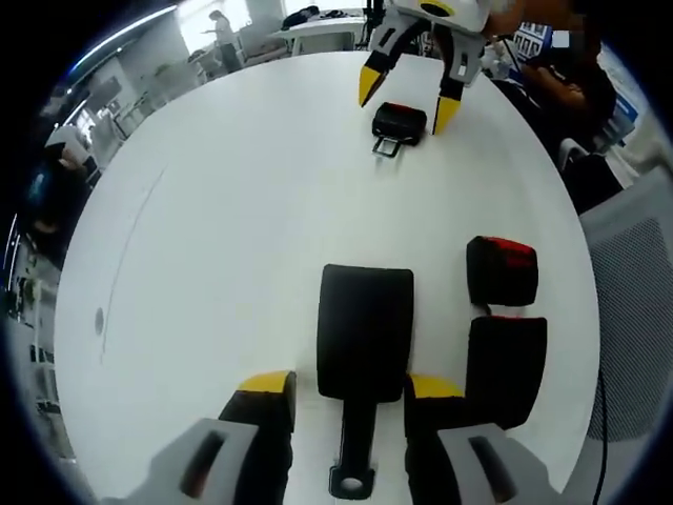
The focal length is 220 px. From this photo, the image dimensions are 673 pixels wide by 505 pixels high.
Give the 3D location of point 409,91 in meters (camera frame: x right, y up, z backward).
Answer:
(0.091, 0.254, -0.233)

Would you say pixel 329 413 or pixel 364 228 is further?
pixel 364 228

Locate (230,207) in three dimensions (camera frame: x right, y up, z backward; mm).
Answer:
(-102, 54, -173)

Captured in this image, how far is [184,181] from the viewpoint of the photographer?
0.197m

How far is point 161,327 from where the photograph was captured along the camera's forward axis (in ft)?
0.457

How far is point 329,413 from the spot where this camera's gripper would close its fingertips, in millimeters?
34

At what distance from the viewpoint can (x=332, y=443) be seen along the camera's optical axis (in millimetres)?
109

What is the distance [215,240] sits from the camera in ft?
0.534

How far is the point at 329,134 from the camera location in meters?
0.198

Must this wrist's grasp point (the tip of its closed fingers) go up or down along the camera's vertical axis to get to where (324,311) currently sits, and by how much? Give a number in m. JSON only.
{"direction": "up", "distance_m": 0.037}

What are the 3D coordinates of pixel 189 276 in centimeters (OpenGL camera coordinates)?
(-13.0, -0.6, -15.4)

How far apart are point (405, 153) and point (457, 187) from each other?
0.191ft

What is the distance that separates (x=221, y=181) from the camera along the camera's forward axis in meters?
0.187

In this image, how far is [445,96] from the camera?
14.9 cm

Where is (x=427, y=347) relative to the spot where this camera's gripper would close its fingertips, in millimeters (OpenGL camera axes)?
(47, 9, -10)

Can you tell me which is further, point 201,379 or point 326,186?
point 326,186

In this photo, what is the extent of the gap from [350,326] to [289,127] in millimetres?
222

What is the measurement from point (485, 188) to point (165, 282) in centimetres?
30.4

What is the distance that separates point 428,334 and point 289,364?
0.293 feet

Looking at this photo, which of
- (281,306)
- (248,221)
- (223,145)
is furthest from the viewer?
(223,145)

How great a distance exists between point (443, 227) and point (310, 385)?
143 mm

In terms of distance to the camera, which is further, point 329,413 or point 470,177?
point 470,177

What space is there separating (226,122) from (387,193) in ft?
0.856

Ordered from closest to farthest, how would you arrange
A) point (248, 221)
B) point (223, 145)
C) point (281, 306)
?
point (281, 306), point (248, 221), point (223, 145)

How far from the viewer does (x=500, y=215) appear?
0.155 metres

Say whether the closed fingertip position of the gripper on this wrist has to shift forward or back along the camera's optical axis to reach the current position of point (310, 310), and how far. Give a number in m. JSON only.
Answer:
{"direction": "forward", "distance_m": 0.023}

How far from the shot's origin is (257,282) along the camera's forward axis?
0.148 meters
